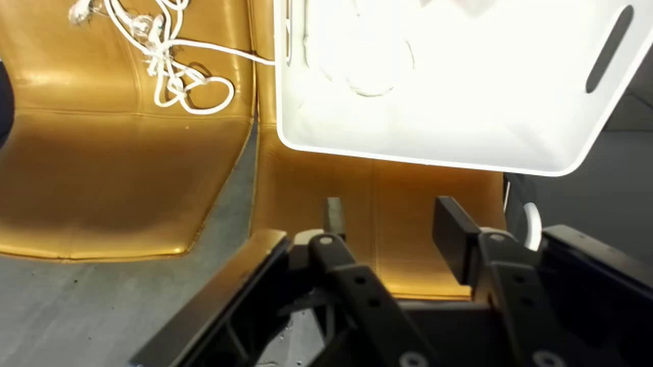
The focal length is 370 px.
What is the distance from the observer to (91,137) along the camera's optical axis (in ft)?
2.017

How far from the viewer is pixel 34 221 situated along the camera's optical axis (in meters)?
0.502

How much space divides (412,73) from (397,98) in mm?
45

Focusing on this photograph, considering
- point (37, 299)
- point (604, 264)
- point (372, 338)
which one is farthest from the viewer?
point (37, 299)

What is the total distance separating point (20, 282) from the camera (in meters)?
0.582

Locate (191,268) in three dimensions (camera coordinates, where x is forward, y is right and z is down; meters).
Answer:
(0.613, -0.220, 0.139)

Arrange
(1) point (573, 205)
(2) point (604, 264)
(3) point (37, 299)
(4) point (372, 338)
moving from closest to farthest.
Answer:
(4) point (372, 338)
(2) point (604, 264)
(3) point (37, 299)
(1) point (573, 205)

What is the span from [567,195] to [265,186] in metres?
0.862

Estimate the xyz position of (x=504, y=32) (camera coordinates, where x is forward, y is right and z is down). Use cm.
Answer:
(52.8, 25.3, -21.4)

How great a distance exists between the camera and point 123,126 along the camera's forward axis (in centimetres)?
63.5

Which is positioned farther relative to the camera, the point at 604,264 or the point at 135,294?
the point at 135,294

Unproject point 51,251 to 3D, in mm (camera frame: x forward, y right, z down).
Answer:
(481, -352, 87)

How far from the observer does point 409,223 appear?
533 mm

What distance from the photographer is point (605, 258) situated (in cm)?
10.5

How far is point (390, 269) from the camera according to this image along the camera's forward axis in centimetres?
48.4

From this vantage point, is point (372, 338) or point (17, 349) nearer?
point (372, 338)

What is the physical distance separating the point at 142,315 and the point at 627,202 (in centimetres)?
119.4

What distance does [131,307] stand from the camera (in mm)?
551

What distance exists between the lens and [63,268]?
0.604 m

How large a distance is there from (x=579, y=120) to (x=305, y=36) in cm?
38.3

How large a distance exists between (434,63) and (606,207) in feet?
2.632

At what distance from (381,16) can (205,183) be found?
343mm

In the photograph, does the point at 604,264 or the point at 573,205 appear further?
the point at 573,205
